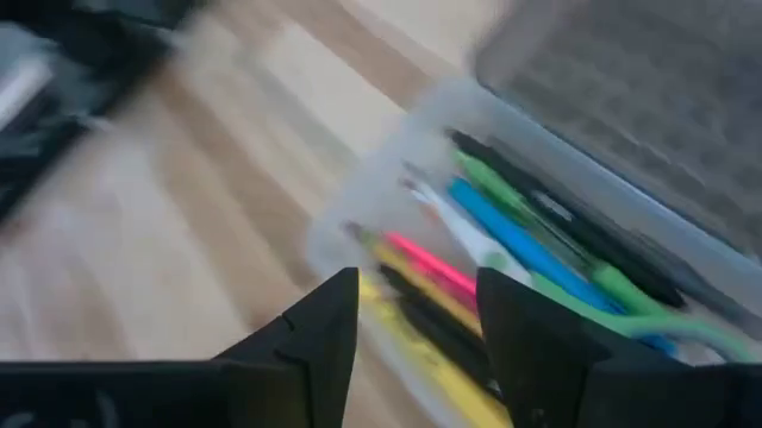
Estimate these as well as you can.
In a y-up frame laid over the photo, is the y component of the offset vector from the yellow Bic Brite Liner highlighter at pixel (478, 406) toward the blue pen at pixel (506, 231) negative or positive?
Positive
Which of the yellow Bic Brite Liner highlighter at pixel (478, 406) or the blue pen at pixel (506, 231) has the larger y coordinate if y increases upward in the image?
The blue pen
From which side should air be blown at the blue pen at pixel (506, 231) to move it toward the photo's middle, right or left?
Right
